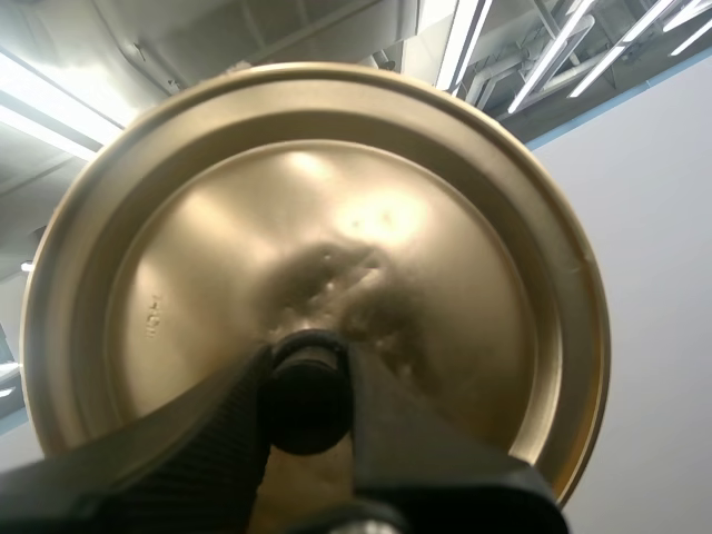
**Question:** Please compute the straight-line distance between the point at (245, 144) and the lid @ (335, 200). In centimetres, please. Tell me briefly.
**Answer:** distance from the point at (245, 144) to the lid @ (335, 200) is roughly 3.2 cm

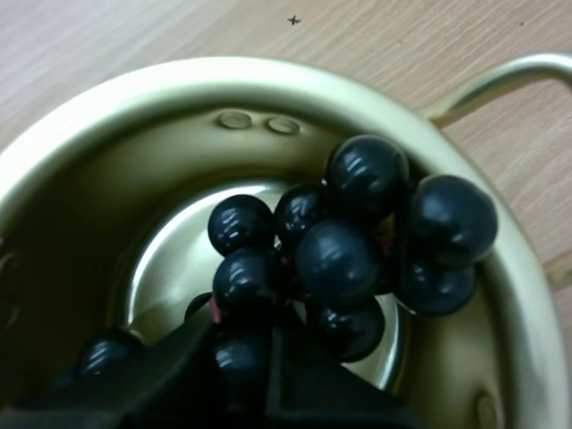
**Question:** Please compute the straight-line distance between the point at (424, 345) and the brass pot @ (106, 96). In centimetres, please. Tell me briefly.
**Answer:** distance from the point at (424, 345) to the brass pot @ (106, 96) is roughly 12.9 cm

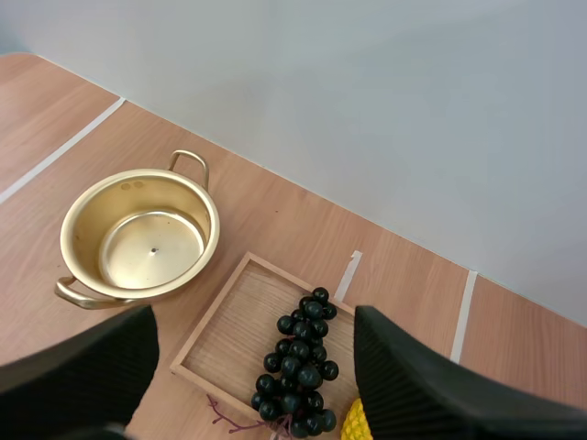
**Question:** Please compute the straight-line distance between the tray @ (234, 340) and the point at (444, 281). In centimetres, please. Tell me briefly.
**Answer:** distance from the tray @ (234, 340) to the point at (444, 281) is roughly 30.0 cm

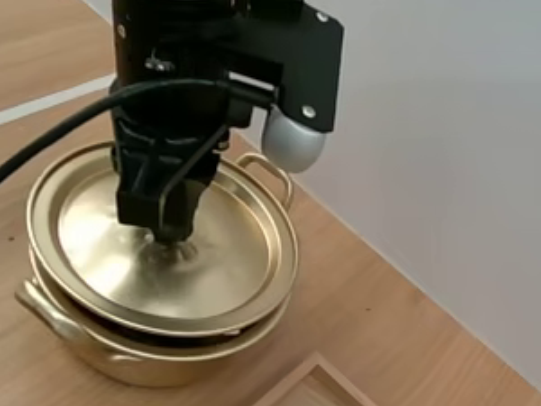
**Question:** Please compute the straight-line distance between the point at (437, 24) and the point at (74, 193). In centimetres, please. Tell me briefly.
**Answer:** distance from the point at (437, 24) to the point at (74, 193) is roughly 27.4 cm

